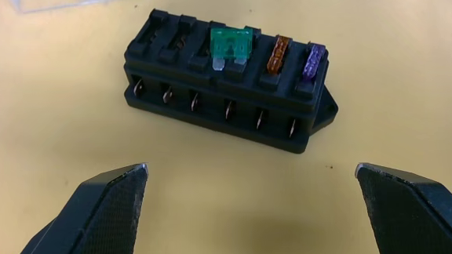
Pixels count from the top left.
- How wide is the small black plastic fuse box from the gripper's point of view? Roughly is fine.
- 5 cm.
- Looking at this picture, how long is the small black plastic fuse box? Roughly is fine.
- 10 cm.
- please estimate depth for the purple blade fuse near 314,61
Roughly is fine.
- 13 cm.
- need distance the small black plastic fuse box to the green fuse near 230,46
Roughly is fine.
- 2 cm.
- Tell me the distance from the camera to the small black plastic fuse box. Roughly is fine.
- 14 cm.
